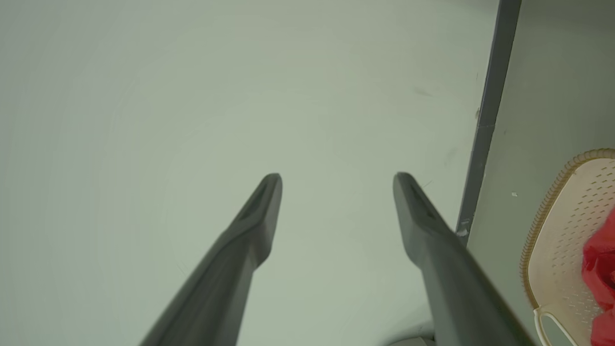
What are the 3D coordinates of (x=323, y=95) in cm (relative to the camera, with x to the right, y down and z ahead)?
(2.9, -13.6, 49.5)

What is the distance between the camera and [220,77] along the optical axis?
461mm

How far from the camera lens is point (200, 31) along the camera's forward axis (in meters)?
0.43

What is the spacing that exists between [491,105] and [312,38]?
1.398 ft

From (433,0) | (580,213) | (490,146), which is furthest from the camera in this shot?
(490,146)

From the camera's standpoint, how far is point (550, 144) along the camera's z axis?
0.47 meters

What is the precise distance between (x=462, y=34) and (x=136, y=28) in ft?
1.76

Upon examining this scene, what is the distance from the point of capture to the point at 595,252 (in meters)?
0.36

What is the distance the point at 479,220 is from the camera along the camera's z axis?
71.4 centimetres

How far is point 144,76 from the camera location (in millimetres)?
445

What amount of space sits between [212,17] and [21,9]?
0.834 ft

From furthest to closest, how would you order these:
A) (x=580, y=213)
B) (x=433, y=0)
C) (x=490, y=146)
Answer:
(x=490, y=146) → (x=433, y=0) → (x=580, y=213)

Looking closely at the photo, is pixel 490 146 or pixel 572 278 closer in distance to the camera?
pixel 572 278

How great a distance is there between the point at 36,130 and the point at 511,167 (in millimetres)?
864

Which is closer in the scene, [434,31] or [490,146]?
[434,31]

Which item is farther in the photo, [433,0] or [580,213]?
[433,0]

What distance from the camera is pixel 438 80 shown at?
52.4 cm

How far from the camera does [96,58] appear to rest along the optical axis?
16.73 inches

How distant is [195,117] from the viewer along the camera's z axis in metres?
0.48

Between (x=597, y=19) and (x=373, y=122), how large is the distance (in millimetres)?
350

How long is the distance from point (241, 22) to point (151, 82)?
0.549ft

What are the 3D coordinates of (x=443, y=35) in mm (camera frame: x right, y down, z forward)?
(243, -245, 487)

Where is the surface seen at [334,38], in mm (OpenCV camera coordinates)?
(45, -222, 463)
